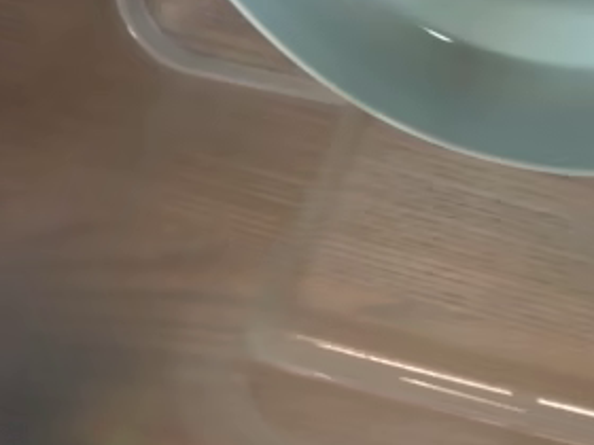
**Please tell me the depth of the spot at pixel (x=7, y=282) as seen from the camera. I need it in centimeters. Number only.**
30.6

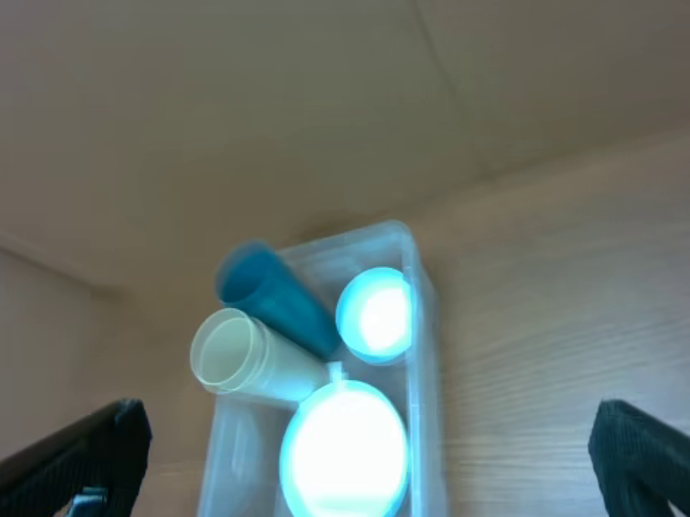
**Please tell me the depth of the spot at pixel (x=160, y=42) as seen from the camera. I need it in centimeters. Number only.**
51.8

